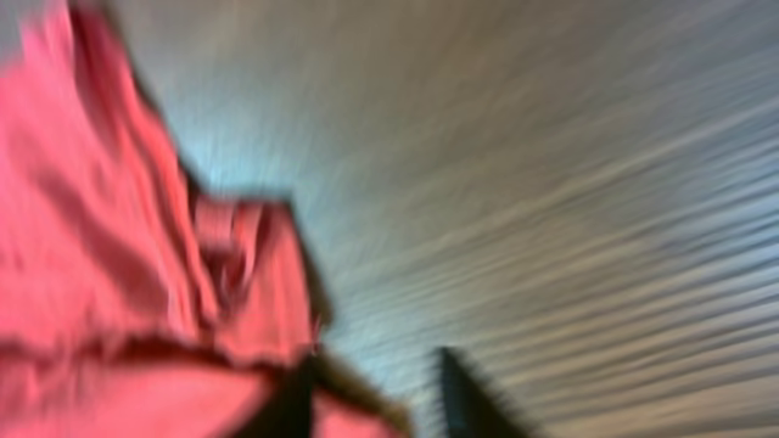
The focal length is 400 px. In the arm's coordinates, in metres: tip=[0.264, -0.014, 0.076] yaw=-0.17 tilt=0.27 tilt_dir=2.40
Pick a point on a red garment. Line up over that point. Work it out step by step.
Red garment: at (144, 265)
Where the gripper would land: (431, 242)
Gap right in the image ≈ -0.161 m
Gap up in the image ≈ -0.029 m
Image right, in the arm's axes = (cos(yaw), sin(yaw)) = (cos(-0.17), sin(-0.17)) = (0.986, -0.169)
Image up, in the arm's axes = (-sin(yaw), cos(yaw)) = (0.169, 0.986)
Move = gap right · image right + gap up · image up = -0.161 · (0.986, -0.169) + (-0.029) · (0.169, 0.986) = (-0.164, -0.001) m
New position = tip + move = (0.264, -0.014) + (-0.164, -0.001) = (0.100, -0.015) m
Distance to move = √((-0.164)² + (-0.001)²) = 0.164 m
Lined up before moving (within 0.02 m)? 0.164 ≥ 0.02, so no
